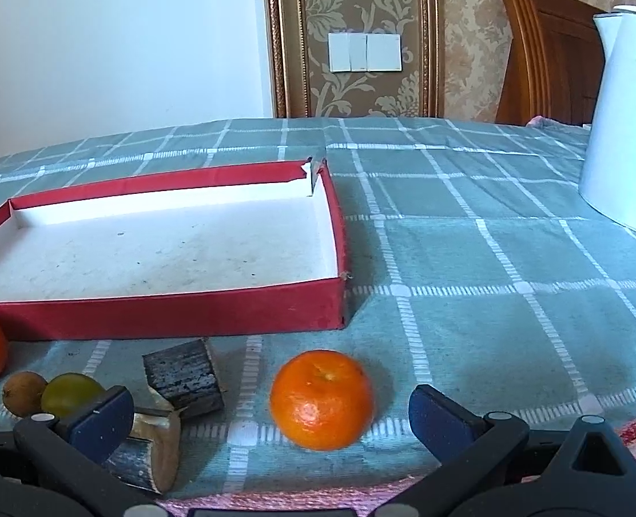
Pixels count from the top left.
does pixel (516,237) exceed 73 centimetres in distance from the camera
no
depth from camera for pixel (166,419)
15.1 centimetres
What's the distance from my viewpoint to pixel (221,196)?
37.7 centimetres
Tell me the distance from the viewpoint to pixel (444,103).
104.3 centimetres
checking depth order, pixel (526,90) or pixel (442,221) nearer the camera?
pixel (442,221)
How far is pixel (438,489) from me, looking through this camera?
6.2 centimetres
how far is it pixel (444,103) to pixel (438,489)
112.2 centimetres
